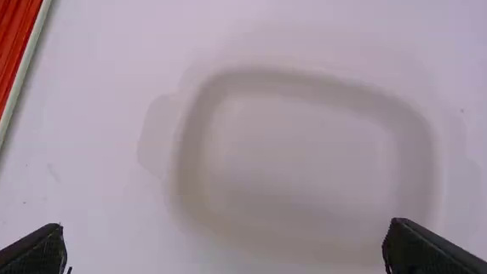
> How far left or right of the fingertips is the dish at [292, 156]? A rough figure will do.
5 cm to the right
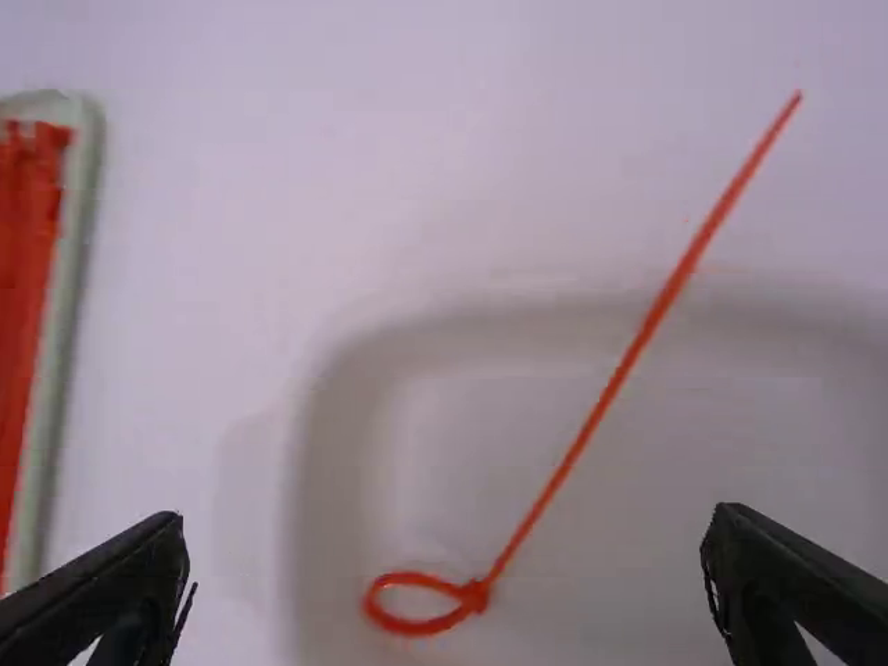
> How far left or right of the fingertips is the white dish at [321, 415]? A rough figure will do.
4 cm to the left
